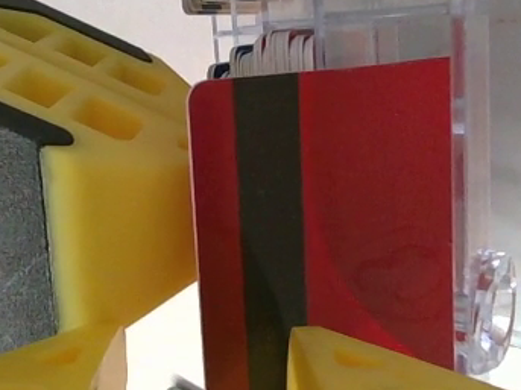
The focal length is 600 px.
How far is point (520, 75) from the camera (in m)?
0.159
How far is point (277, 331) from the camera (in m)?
0.090
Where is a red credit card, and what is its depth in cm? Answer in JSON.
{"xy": [324, 176], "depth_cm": 8.6}
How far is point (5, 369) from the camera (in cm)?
7.4
